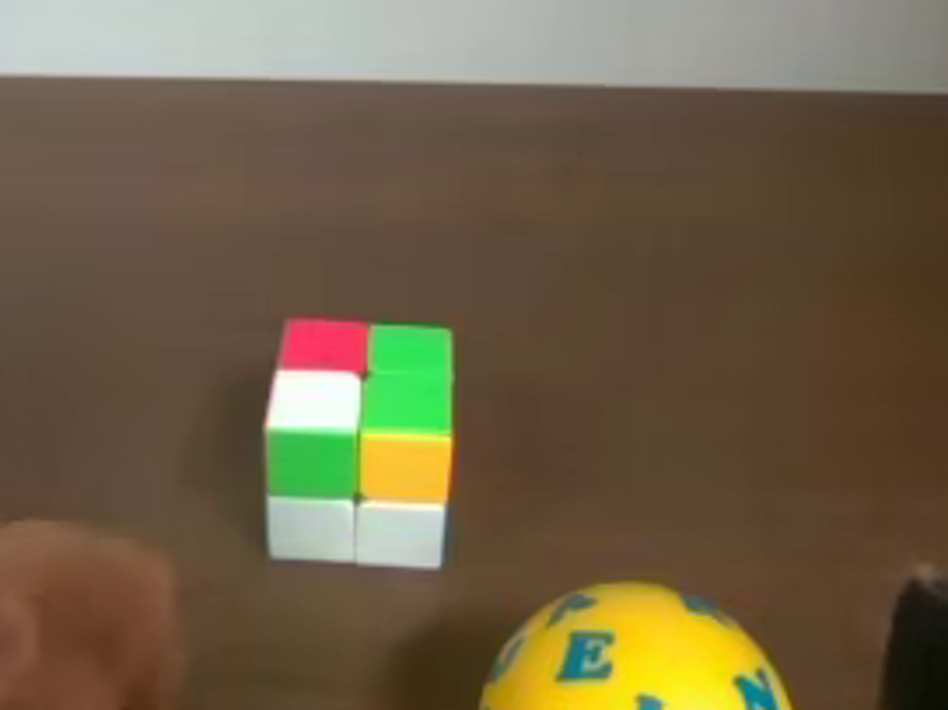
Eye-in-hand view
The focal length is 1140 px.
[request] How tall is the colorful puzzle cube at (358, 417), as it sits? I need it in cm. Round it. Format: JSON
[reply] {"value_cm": 5}
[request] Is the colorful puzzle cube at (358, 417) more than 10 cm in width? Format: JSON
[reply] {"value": false}
